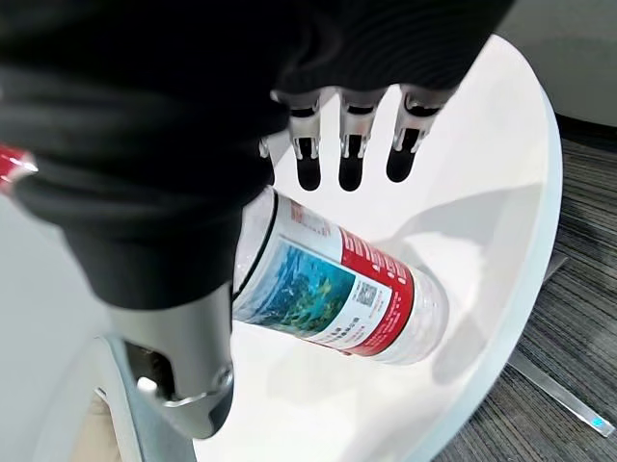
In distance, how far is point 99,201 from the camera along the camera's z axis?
48 mm

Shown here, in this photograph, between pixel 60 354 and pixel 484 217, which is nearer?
pixel 484 217

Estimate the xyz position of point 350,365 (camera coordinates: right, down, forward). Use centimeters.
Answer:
(3.9, 8.5, 21.5)

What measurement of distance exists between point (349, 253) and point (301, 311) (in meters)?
0.036

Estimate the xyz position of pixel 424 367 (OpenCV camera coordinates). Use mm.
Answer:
(76, 72, 180)

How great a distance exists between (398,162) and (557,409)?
61.2cm

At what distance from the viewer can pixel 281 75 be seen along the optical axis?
61 millimetres

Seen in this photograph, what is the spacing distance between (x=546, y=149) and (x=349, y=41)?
17.3 cm

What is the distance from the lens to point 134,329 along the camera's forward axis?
60 millimetres

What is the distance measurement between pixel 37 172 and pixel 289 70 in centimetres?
4.8

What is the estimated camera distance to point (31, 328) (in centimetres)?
77.8

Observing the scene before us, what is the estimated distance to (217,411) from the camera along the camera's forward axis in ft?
0.261

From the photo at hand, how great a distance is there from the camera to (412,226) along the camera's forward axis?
227 millimetres

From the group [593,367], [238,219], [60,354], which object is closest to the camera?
[238,219]

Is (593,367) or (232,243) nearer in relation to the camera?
(232,243)

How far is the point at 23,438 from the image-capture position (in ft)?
2.659

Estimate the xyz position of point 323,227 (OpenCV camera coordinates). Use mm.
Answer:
(13, -8, 142)

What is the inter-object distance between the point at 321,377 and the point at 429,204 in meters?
0.151

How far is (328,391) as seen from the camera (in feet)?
0.724

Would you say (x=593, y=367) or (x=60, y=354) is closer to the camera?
(x=593, y=367)

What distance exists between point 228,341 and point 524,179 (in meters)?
0.191

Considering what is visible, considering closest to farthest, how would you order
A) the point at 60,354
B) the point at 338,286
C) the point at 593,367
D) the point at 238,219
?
the point at 238,219
the point at 338,286
the point at 593,367
the point at 60,354

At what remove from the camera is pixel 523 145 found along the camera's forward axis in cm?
18.5
